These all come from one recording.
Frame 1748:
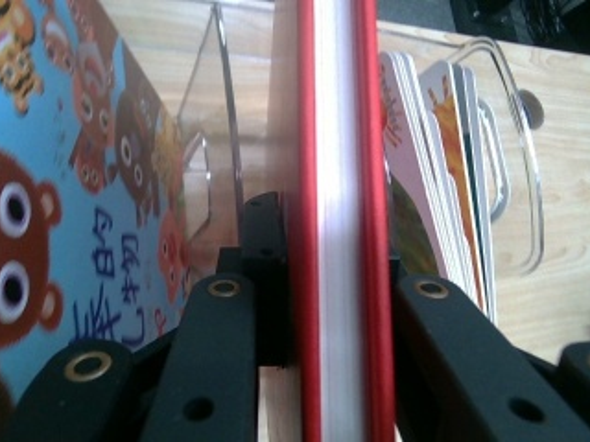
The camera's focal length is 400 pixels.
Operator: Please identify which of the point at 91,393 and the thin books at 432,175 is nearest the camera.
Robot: The point at 91,393.
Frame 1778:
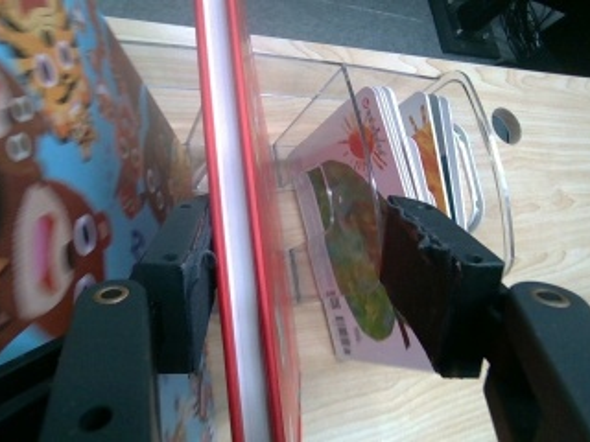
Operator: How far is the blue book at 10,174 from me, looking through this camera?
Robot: Roughly 8.5 cm.
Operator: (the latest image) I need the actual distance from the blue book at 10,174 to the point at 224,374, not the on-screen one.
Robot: Roughly 24.8 cm.
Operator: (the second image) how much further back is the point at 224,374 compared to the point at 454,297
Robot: Roughly 22.0 cm.
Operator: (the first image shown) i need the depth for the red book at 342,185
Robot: Roughly 6.7 cm.
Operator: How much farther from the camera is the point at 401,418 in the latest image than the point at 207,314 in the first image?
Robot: 28.7 cm.
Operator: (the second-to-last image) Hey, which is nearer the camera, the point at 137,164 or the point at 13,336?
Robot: The point at 13,336.
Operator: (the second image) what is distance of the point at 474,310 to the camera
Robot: Roughly 7.9 cm.
